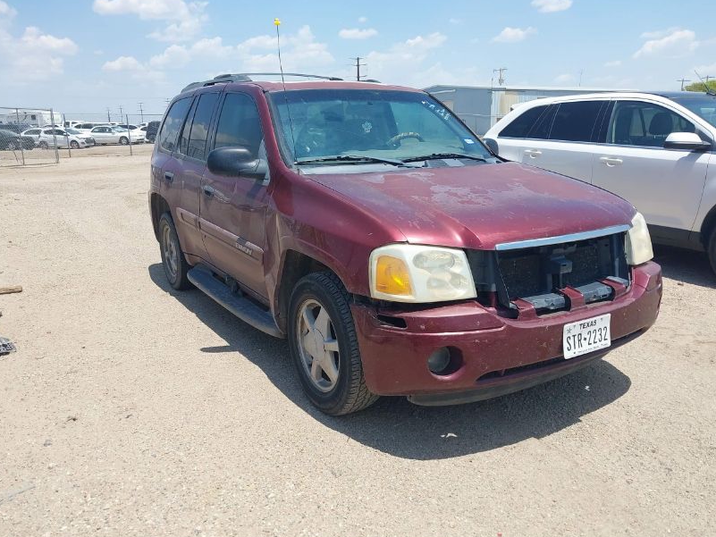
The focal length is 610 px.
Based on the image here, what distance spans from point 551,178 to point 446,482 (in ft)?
6.77

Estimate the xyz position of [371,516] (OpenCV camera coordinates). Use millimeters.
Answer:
(58, 1070, 2636)

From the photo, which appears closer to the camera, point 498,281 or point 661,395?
point 498,281

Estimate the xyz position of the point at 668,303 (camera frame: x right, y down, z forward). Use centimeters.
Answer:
(272, 31, 536)

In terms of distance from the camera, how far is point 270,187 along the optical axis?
3815mm

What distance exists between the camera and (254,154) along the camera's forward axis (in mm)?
4058

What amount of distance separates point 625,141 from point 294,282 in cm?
451

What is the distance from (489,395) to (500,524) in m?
0.65

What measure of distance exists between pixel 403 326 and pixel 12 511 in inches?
75.8

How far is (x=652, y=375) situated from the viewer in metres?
3.97

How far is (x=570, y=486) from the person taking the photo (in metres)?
2.82

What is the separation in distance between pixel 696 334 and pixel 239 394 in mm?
3427

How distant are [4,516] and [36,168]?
2194 cm

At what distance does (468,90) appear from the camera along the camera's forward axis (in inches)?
1325

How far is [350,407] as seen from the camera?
10.7ft

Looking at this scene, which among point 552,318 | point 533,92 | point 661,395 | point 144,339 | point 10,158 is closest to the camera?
point 552,318

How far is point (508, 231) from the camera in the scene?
2.97 m

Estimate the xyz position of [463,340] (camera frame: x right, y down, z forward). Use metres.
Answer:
(0.49, 0.33, 2.82)

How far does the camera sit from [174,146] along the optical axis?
5707 mm

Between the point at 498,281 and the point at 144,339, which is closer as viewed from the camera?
the point at 498,281

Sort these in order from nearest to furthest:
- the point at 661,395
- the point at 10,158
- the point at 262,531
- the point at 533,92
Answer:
1. the point at 262,531
2. the point at 661,395
3. the point at 10,158
4. the point at 533,92

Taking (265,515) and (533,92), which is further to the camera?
(533,92)

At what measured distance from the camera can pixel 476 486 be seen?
9.29 ft
